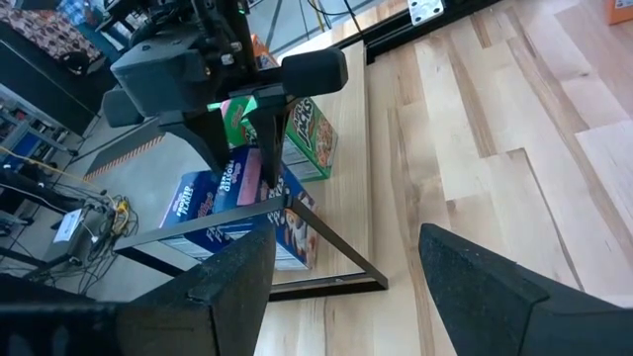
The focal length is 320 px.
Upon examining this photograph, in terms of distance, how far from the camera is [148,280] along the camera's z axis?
2.027 metres

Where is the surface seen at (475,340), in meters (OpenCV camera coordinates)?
(0.037, 0.038, 0.075)

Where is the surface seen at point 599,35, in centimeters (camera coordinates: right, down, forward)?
(32.0, -16.6, 36.2)

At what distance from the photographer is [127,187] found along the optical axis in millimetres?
2974

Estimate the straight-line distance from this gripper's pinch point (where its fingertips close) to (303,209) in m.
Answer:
0.108

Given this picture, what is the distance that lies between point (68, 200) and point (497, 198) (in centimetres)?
360.1

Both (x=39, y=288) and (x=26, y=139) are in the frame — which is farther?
(x=26, y=139)

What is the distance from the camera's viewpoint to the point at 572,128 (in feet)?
1.048

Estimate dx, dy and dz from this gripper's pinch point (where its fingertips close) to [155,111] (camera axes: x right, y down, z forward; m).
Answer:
(-0.110, -0.061, 0.084)

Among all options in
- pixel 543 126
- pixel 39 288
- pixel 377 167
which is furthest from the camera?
pixel 39 288

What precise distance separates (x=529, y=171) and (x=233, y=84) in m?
0.292

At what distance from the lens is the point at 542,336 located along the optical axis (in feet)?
0.180

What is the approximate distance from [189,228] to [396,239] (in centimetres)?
21.5

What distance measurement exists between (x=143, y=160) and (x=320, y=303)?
3.258 meters

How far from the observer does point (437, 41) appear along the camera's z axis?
0.504 m

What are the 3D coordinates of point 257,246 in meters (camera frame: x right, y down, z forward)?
(-0.016, 0.017, 0.085)

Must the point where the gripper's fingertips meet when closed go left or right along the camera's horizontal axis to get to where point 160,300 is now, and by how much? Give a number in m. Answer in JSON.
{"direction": "left", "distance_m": 0.039}

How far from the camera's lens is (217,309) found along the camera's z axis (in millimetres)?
61

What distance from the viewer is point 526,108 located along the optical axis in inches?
14.11

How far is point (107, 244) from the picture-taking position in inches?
100.74

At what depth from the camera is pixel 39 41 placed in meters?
4.173

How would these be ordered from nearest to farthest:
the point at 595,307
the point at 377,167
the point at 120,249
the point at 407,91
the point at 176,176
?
the point at 595,307, the point at 120,249, the point at 377,167, the point at 407,91, the point at 176,176

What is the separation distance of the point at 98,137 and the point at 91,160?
480 mm

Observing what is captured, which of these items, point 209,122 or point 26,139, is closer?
point 209,122

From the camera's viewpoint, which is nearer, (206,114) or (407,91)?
(206,114)

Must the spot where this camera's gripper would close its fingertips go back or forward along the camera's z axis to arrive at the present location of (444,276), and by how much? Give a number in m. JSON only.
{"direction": "back", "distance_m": 0.022}

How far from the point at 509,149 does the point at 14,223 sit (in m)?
4.845
